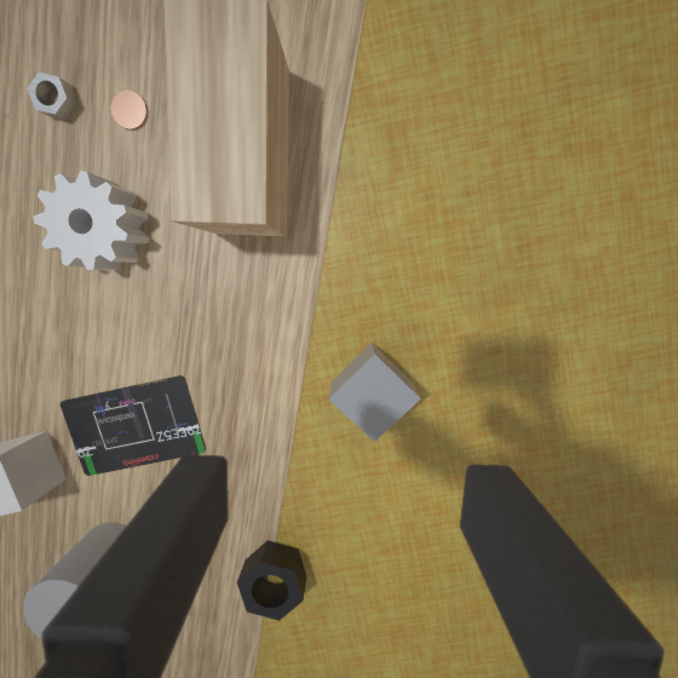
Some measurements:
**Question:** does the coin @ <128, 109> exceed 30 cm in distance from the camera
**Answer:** no

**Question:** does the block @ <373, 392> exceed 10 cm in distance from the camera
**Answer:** yes

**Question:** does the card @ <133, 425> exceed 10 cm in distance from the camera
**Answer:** yes

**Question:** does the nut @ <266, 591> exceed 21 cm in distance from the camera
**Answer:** yes

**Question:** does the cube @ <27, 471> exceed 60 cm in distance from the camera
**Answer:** no

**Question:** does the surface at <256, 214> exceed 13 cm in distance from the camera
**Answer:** yes

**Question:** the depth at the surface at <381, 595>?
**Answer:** 26.9 cm

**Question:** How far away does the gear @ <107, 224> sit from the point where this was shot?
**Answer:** 20.8 cm

